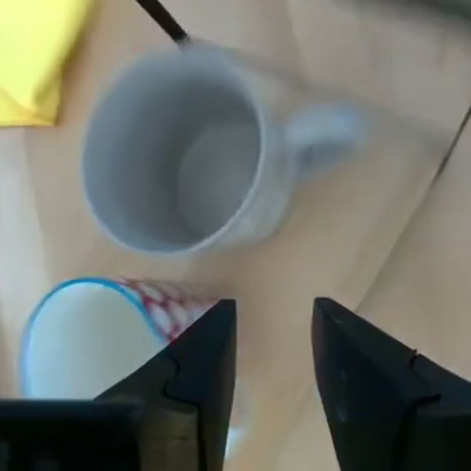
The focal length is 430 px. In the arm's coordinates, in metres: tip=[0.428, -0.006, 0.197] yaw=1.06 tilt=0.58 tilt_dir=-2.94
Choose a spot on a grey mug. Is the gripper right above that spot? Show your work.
Grey mug: at (183, 164)
Going straight down, the gripper lands at: (355, 291)
Gap right in the picture ≈ -0.109 m
Gap up in the picture ≈ 0.086 m
Picture right, in the arm's axes = (cos(yaw), sin(yaw)) = (cos(1.06), sin(1.06)) = (0.489, 0.872)
Picture up, in the arm's axes = (-sin(yaw), cos(yaw)) = (-0.872, 0.489)
Move = gap right · picture right + gap up · picture up = -0.109 · (0.489, 0.872) + 0.086 · (-0.872, 0.489) = (-0.128, -0.053) m
Goal = tip + move = (0.428, -0.006) + (-0.128, -0.053) = (0.300, -0.059) m
Distance to move = √((-0.128)² + (-0.053)²) = 0.139 m
Lined up (within 0.02 m)? 0.139 ≥ 0.02, so no
